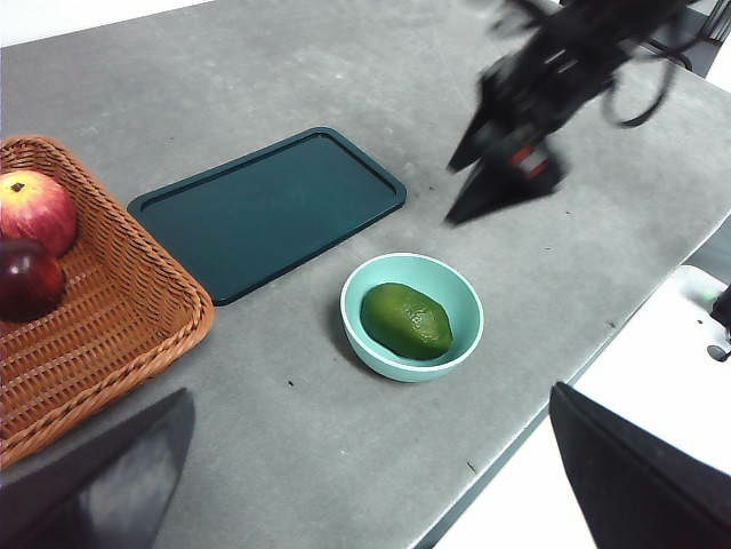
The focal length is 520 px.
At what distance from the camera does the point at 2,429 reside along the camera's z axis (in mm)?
365

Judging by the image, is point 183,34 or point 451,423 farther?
point 183,34

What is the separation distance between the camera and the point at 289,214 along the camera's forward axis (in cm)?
55.4

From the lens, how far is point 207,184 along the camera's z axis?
0.564 meters

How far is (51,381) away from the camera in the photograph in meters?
0.393

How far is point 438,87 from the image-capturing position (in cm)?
76.8

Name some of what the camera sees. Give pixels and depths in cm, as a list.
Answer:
- dark tray (268, 209): 55.4 cm

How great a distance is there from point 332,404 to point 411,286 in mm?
130

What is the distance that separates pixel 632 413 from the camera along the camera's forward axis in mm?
458

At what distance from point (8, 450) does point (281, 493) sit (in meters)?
0.173

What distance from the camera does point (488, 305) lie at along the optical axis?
0.514 m

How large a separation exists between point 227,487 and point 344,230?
10.89 inches

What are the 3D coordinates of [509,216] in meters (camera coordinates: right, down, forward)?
(0.158, -0.068, 0.604)

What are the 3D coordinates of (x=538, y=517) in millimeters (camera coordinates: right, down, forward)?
(124, 183, 393)

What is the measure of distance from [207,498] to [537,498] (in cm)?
24.6

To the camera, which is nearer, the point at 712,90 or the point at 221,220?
the point at 221,220

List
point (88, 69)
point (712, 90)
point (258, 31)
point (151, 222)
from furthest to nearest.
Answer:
1. point (712, 90)
2. point (258, 31)
3. point (88, 69)
4. point (151, 222)

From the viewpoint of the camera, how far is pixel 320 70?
755 mm
